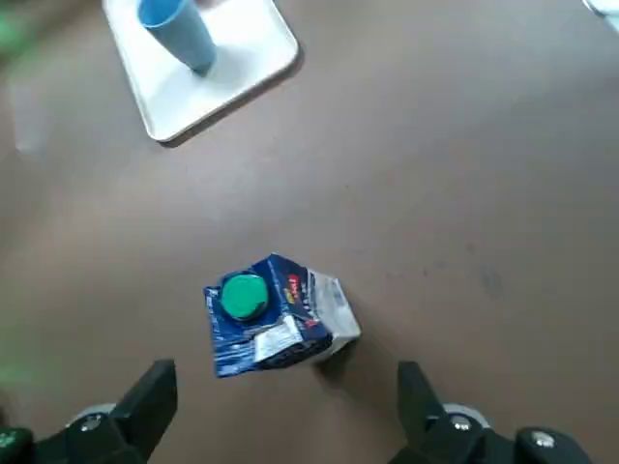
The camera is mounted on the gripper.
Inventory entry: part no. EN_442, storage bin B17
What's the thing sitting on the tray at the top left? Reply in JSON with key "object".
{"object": "blue cup"}
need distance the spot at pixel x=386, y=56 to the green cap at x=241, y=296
about 402 mm
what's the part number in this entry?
The part number is EN_442.
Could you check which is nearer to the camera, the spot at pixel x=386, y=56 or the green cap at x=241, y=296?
the green cap at x=241, y=296
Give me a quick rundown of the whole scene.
A blue and white carton with a green cap stands on a plain brown surface, with two black gripper fingers at the bottom corners of the view. At the top left there's a white tray with a blue cup on it, and part of a pale object shows at the top right corner.
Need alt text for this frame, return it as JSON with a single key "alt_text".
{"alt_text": "Wrist camera view of a carton with a screw cap between two black gripper fingers, with a cup on a tray further back on a brown surface"}
